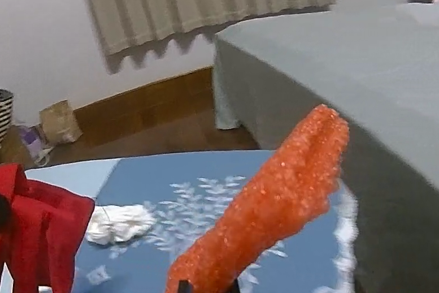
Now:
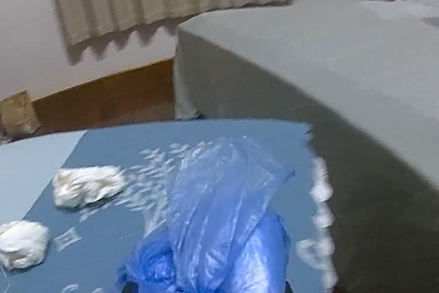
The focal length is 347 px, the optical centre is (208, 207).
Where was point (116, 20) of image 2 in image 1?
[154, 29]
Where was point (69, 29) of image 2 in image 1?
[107, 39]
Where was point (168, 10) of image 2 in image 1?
[205, 18]
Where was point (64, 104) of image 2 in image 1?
[105, 113]
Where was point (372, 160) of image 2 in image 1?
[405, 185]
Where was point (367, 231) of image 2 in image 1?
[400, 254]
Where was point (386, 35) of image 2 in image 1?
[423, 43]
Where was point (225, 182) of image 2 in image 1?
moved
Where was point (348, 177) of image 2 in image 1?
[383, 200]
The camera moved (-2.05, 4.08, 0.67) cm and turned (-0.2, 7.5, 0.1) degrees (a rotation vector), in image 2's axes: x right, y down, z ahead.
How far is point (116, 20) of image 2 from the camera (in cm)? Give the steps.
Same point in image 1: (154, 29)
Lens distortion: too large to triangulate
Depth by eye ≈ 180.3 cm
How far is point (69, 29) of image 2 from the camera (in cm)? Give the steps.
Same point in image 1: (107, 39)
Lens distortion: too large to triangulate
Depth by eye ≈ 173.8 cm
